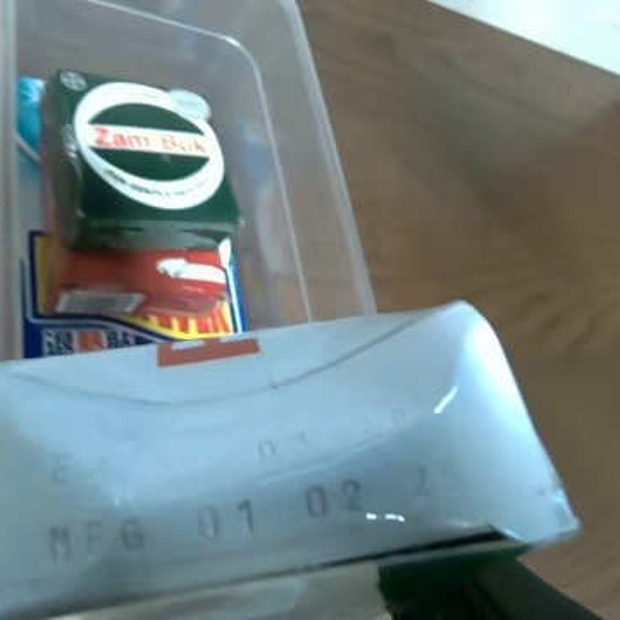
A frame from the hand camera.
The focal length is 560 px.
How far would my fingertips travel in a straight line to get to the container at column 219, row 49 in centimetres? Tell me briefly. Answer: From the end effector fingertips to the container at column 219, row 49 it is 24.0 cm.
